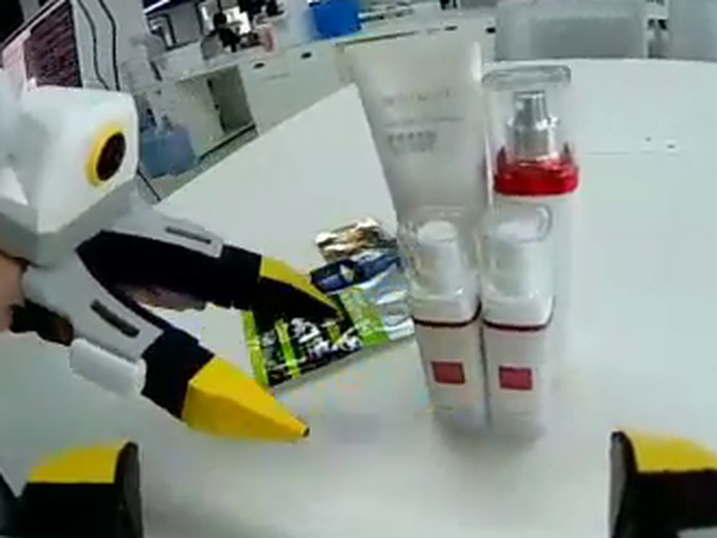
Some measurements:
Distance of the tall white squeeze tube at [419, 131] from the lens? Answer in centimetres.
19.4 centimetres
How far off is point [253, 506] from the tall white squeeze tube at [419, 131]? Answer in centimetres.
20.6 centimetres
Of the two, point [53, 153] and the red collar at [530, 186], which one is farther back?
The red collar at [530, 186]
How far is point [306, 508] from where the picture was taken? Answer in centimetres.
21.1 centimetres
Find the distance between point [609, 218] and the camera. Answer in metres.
0.352 metres
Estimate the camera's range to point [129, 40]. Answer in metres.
3.631 metres
